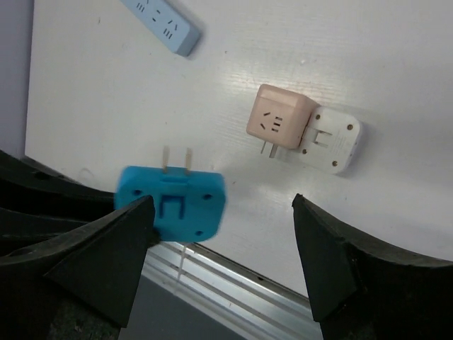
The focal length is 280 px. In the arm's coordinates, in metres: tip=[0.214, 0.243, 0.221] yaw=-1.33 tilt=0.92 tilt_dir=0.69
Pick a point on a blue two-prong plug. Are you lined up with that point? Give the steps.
Blue two-prong plug: pixel (189, 198)
Where the gripper would land, going straight down: (318, 171)
Gap right in the picture ≈ -0.025 m
Gap up in the picture ≈ 0.000 m
Picture right, in the arm's axes = (cos(yaw), sin(yaw)) = (cos(-1.33), sin(-1.33)) = (0.238, -0.971)
Picture up, in the arm's axes = (-sin(yaw), cos(yaw)) = (0.971, 0.238)
Move = gap right × picture right + gap up × picture up = -0.025 × (0.238, -0.971) + 0.000 × (0.971, 0.238) = (-0.006, 0.024) m
Target = tip + move = (0.214, 0.243) + (-0.006, 0.024) = (0.208, 0.267) m
Distance to move = √((-0.006)² + 0.024²) = 0.025 m
Lined up (within 0.02 m)? 0.025 ≥ 0.02, so no
